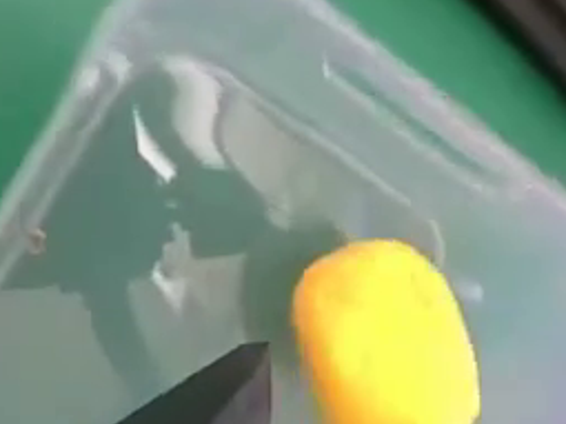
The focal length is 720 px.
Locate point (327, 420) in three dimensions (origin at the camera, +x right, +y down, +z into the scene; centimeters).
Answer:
(1.2, 5.4, 18.3)

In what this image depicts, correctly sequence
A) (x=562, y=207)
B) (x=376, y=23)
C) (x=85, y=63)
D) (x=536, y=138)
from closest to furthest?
(x=562, y=207), (x=85, y=63), (x=376, y=23), (x=536, y=138)

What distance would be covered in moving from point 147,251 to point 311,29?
0.309ft

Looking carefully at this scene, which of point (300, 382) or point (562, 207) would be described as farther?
point (300, 382)

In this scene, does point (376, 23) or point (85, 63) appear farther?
point (376, 23)

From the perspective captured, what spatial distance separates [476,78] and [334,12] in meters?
0.052

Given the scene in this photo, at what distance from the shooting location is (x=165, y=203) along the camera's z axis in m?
0.210

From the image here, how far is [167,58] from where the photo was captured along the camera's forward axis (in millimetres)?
205

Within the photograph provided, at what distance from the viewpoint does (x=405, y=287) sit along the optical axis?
0.598ft

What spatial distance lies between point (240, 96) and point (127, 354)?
0.081 metres

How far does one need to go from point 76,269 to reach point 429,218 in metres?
0.108

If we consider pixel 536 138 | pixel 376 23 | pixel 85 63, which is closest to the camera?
pixel 85 63

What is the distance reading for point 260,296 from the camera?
0.727 ft

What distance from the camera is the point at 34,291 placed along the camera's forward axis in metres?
0.204

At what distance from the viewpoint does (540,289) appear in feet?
0.646

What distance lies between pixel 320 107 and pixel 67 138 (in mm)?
71

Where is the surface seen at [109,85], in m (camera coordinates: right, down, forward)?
(-0.045, -0.033, 0.201)

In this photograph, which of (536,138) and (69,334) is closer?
(69,334)

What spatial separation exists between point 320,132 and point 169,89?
45 millimetres

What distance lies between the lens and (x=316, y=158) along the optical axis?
0.717 ft

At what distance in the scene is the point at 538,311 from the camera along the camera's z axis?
0.197 m

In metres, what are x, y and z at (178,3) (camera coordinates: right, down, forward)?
(-0.027, -0.056, 0.204)

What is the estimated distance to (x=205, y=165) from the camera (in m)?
0.211
